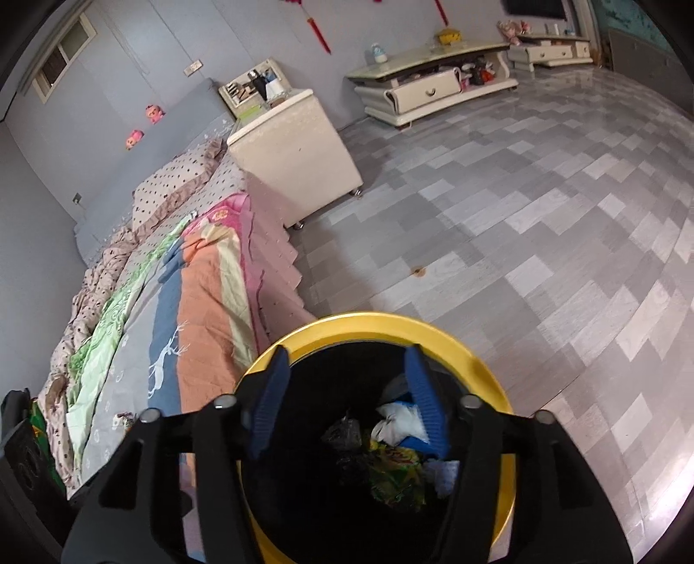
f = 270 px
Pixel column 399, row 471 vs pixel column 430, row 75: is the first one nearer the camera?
Yes.
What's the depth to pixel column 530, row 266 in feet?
2.4 ft.
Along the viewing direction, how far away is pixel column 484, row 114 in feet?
4.6 ft.
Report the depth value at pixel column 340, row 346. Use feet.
0.8 ft.
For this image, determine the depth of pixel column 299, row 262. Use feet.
4.0 ft.
